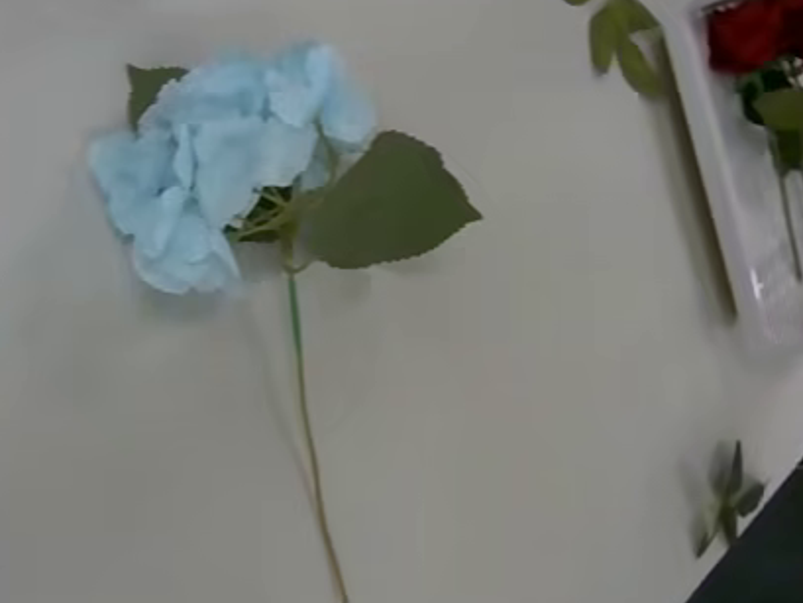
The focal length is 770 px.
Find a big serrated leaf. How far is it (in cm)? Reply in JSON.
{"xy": [399, 197], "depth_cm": 43.2}
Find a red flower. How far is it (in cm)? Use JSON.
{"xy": [749, 36], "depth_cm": 72.9}
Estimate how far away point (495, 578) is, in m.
0.535
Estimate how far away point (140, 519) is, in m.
0.380
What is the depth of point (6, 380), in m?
0.347
